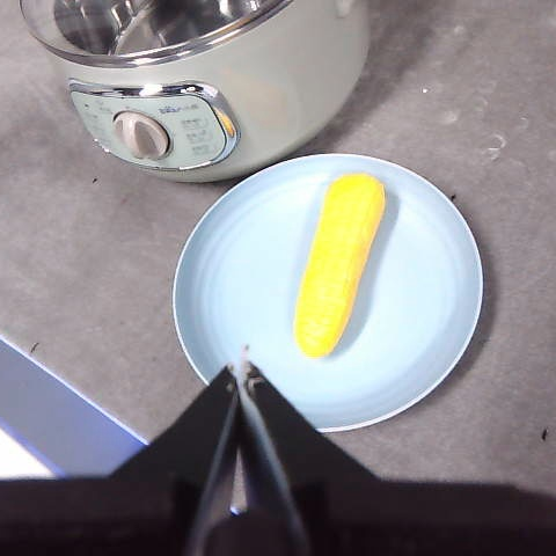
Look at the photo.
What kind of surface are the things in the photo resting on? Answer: They are resting on a mottled gray surface.
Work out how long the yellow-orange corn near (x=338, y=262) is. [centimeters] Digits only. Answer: 12.8
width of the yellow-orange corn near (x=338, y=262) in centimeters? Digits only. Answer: 3.5
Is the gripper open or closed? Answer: Closed, or nearly so
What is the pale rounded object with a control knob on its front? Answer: It is an electric cooking pot.
